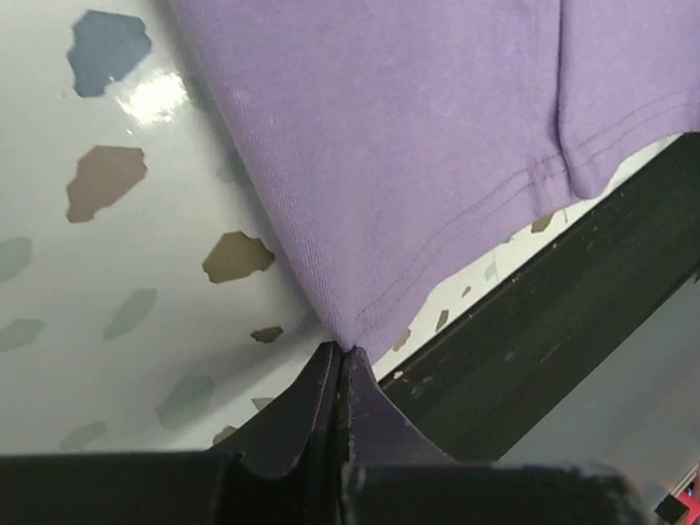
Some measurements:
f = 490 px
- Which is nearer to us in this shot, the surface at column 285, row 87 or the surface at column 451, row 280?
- The surface at column 285, row 87.
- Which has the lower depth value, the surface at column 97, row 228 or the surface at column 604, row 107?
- The surface at column 97, row 228.
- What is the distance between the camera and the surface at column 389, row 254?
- 15.4 cm.
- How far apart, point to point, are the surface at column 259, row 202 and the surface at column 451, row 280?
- 8.7 cm.
